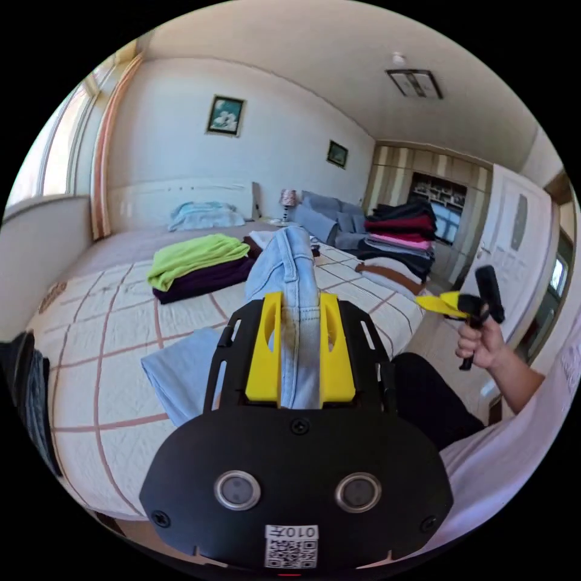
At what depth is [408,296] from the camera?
74.6 cm

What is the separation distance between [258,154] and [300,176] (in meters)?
0.971

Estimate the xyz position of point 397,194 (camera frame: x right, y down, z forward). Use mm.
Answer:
(2832, -2761, 3542)

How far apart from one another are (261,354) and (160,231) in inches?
87.05

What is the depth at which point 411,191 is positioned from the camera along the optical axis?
333.9 cm

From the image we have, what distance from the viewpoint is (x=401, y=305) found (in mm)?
694

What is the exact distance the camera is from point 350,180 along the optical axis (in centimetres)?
353.4

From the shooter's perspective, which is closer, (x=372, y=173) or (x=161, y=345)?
(x=161, y=345)

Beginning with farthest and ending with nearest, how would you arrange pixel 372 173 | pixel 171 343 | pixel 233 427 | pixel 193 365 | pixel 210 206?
1. pixel 372 173
2. pixel 210 206
3. pixel 171 343
4. pixel 193 365
5. pixel 233 427

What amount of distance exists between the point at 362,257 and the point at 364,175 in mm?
4460

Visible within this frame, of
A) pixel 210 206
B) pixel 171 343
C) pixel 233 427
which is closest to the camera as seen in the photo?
pixel 233 427

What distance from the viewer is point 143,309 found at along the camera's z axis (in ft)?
1.520

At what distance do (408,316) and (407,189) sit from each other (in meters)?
4.689

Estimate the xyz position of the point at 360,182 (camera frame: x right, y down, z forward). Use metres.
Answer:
(1.846, -3.112, 3.759)

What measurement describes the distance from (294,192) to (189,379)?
316.0 cm

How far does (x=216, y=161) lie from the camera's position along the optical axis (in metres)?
1.875

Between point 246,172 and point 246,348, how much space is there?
3040 mm

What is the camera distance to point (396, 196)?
3575 mm

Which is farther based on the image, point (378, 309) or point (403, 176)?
point (403, 176)

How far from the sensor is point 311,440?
0.042 m

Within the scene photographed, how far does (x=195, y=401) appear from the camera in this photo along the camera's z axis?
9.40 inches

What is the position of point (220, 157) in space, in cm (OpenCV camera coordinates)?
(-107.9, -207.8, 186.7)

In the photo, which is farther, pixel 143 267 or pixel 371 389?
pixel 143 267
